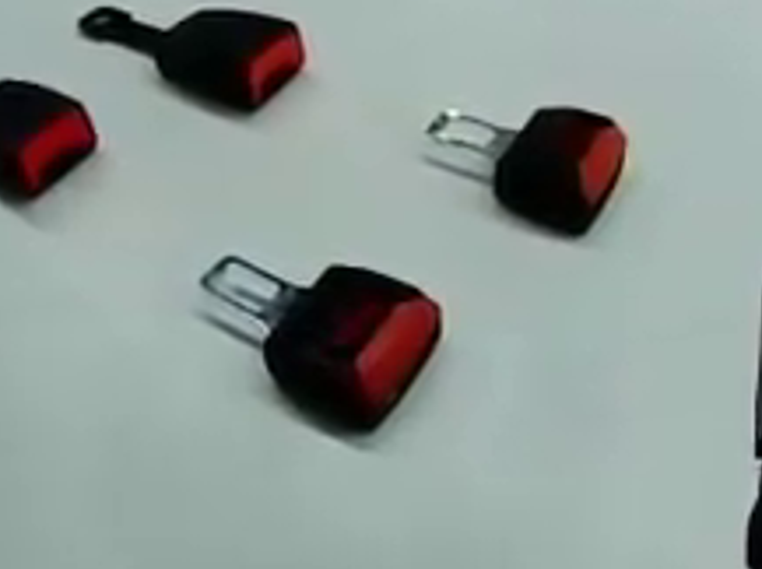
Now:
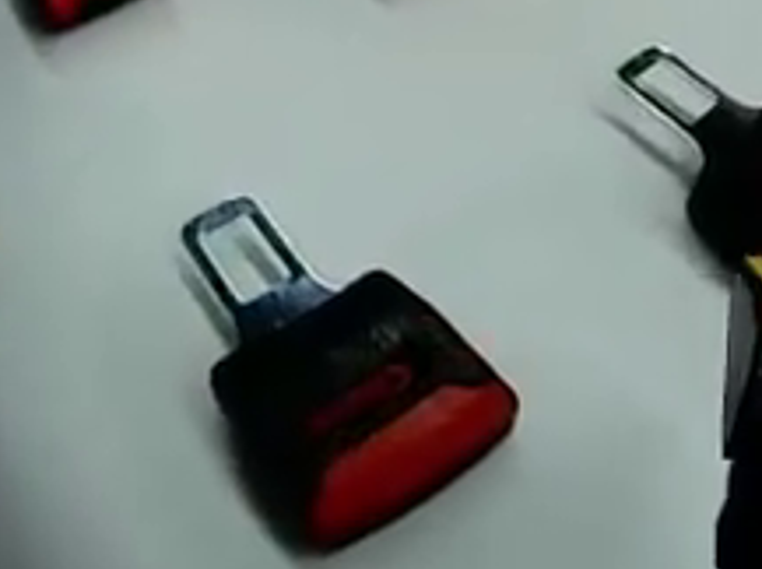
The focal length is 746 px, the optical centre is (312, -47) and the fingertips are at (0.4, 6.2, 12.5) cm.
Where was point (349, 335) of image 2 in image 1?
[335, 299]
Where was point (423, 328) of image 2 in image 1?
[377, 281]
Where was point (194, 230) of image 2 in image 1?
[208, 280]
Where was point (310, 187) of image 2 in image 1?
[258, 246]
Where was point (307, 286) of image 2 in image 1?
[291, 289]
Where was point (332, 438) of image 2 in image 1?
[352, 350]
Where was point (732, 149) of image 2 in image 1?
[509, 157]
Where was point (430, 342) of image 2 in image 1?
[384, 286]
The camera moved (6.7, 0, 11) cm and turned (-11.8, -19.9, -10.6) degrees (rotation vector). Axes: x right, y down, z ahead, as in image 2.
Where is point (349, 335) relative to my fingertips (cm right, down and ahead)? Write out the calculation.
Match in image 1: (335, 299)
Lens distortion: noticeable, but triangulation still works here
With the camera's turn undone = (335, 299) rotated by (11.8, 19.9, 10.6) degrees = (544, 162)
Shift in x = 544 - 349 = 195 px
Pixels from centre = 544 - 312 = 232 px
Depth = (focal length · move right - pixels from centre · move ahead) / shift = (746 · 6.7 - 232 · 11) / 195 = (4998.2 - 2552) / 195 = 2446.2 / 195 = 12.5 cm
Right of the camera ≈ 0.7 cm
Down from the camera ≈ 7.0 cm
From the fingertips = (right, down, depth) - fingertips = (0.7, 7.0, 12.5) - (0.4, 6.2, 12.5) = (0.3, 0.8, 0.0) cm
Between the fingers? yes
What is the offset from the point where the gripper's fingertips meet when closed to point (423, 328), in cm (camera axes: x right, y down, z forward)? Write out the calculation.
Match in image 1: (377, 281)
Lens distortion: noticeable, but triangulation still works here
With the camera's turn undone = (377, 281) rotated by (11.8, 19.9, 10.6) degrees = (591, 159)
Shift in y = 159 - 328 = -169 px
Pixels from centre = 159 - (-47) = 206 px
Depth = (focal length · move down - pixels from centre · move ahead) / shift = (746 · 0 - 206 · 11) / (-169) = (0 - 2266) / (-169) = -2266 / (-169) = 13.4 cm
Right of the camera ≈ 2.2 cm
Down from the camera ≈ 7.5 cm
From the fingertips = (right, down, depth) - fingertips = (2.2, 7.5, 13.4) - (0.4, 6.2, 12.5) = (1.8, 1.3, 0.9) cm
Between the fingers? maybe
